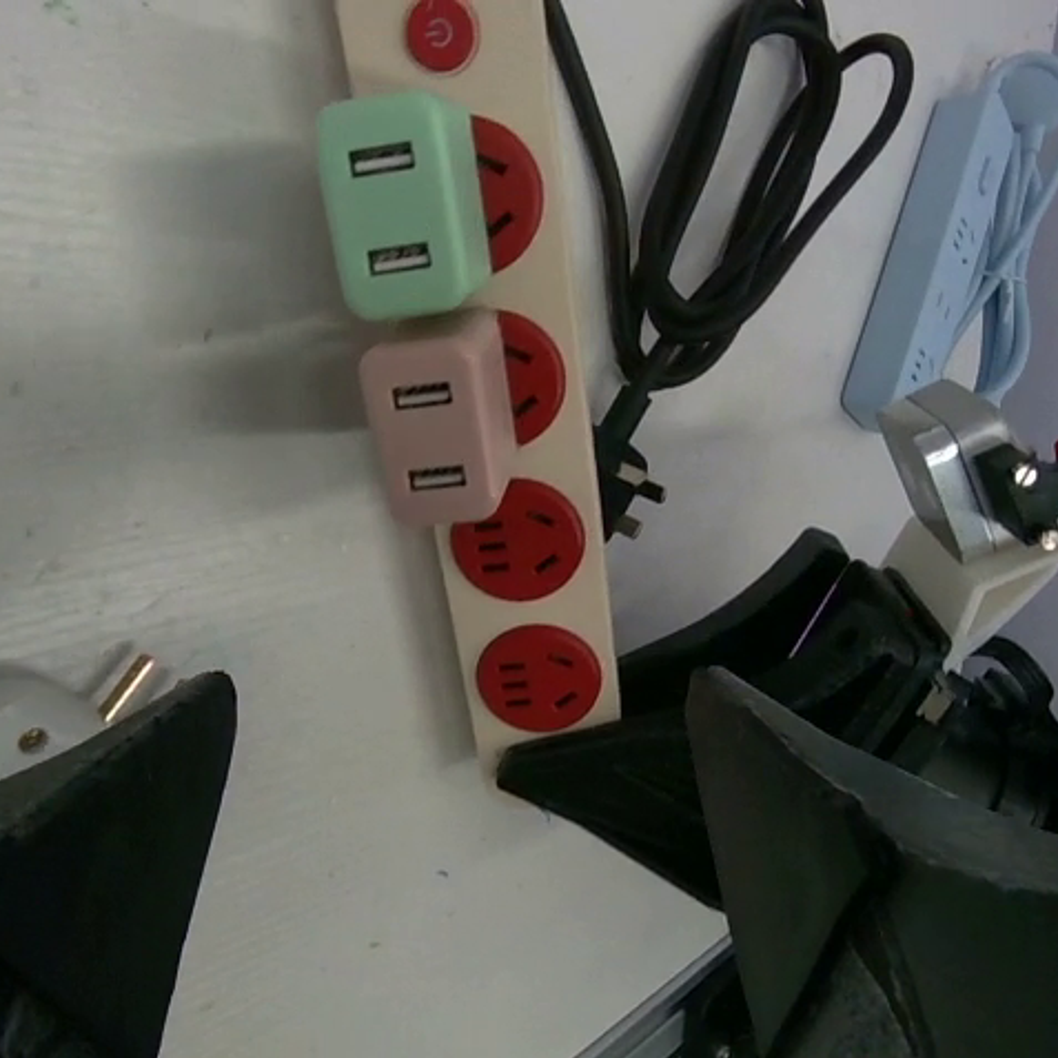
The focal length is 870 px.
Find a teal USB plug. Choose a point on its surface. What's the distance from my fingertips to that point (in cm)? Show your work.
Where the fingertips would meet: pixel (463, 682), depth ≈ 14.8 cm
Teal USB plug: pixel (400, 182), depth ≈ 16.4 cm
Forward = object depth − fingertip depth = 16.4 − 14.8 = 1.6 cm
Right of the fingertips ≈ -1.3 cm
Down from the fingertips ≈ -9.2 cm
Straight-line distance = √(forward² + right² + down²) = √(1.6² + (-1.3)² + (-9.2)²) = 9.4 cm
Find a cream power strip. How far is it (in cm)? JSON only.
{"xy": [524, 571], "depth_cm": 23.6}
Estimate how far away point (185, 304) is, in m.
0.20
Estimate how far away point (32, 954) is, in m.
0.08
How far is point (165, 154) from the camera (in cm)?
19.0
